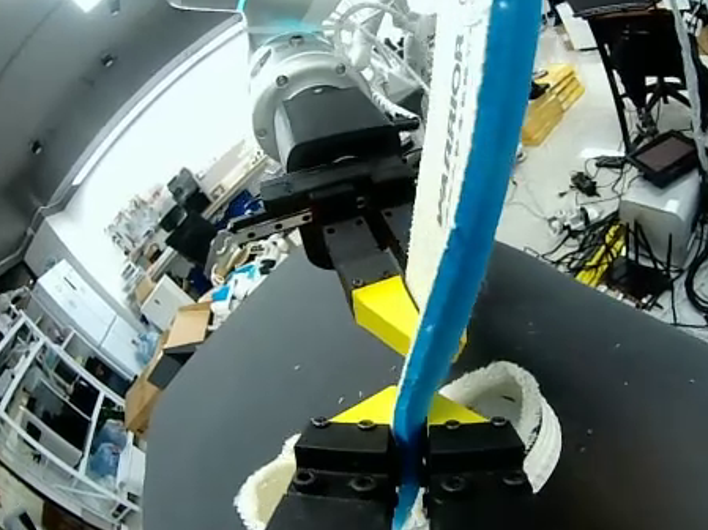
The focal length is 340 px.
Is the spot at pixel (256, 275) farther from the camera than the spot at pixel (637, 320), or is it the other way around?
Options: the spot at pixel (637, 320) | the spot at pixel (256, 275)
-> the spot at pixel (256, 275)
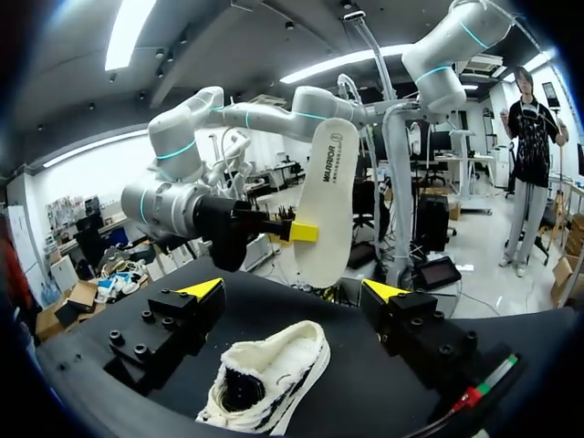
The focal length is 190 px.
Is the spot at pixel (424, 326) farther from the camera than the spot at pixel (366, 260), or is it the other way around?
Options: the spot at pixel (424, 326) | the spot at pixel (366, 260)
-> the spot at pixel (366, 260)
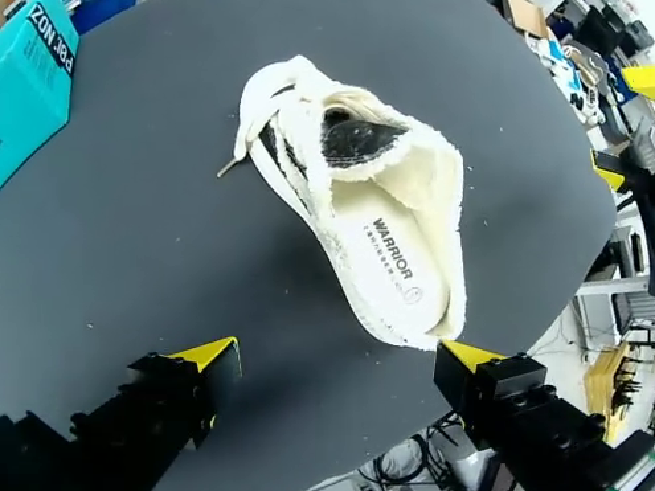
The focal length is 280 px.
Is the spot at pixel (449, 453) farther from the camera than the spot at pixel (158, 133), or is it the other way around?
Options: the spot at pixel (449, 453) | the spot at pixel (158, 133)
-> the spot at pixel (449, 453)
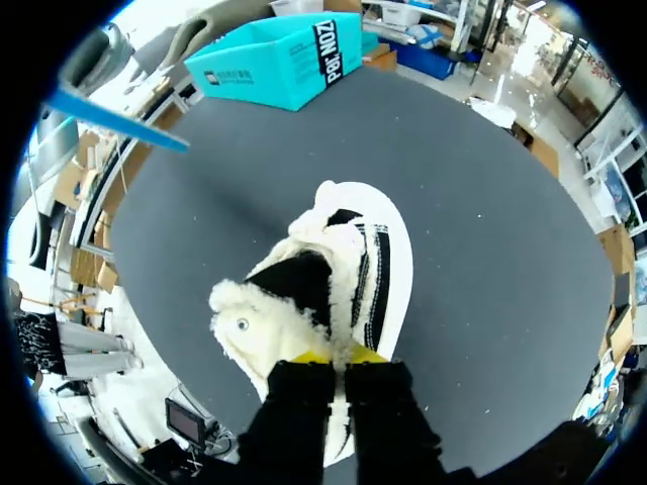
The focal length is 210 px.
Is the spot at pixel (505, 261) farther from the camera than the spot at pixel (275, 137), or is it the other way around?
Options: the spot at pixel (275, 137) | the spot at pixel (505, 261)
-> the spot at pixel (275, 137)
